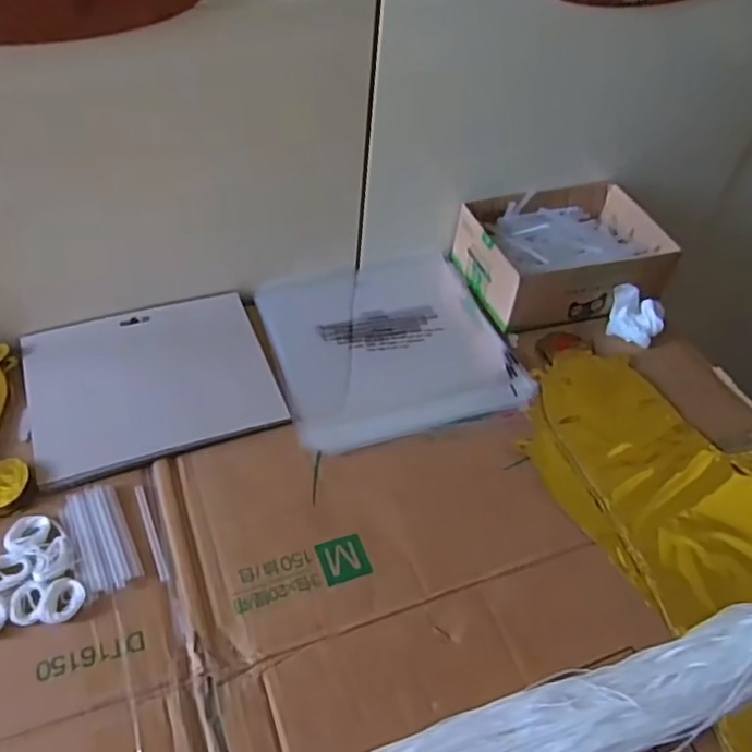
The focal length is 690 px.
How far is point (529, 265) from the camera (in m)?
0.66
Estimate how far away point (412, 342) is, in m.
0.63
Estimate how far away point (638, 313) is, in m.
0.64
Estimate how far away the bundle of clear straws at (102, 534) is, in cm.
47.6
